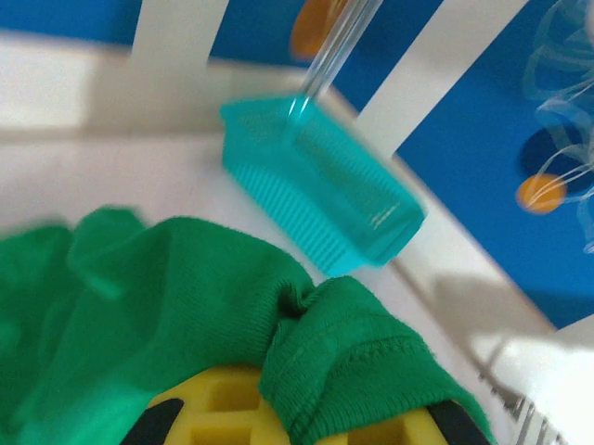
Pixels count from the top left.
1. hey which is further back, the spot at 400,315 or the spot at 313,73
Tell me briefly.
The spot at 313,73.
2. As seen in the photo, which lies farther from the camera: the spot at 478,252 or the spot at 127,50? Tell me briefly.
The spot at 478,252 is deeper.
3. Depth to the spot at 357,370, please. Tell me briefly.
0.066 metres from the camera.
